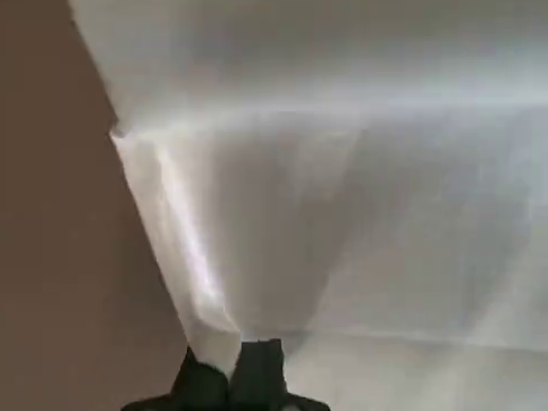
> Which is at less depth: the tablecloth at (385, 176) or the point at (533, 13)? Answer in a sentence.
I'd say the point at (533, 13).
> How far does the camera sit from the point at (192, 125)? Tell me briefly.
Maybe 14.7 cm.
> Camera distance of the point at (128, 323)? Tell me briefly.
About 17.8 cm.
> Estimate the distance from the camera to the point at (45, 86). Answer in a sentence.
It's roughly 13.8 cm from the lens.
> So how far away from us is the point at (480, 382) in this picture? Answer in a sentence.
Its depth is about 17.2 cm.
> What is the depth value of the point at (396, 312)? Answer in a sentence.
Its depth is about 16.7 cm.
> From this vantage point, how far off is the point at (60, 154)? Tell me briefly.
Somewhere near 14.8 cm.
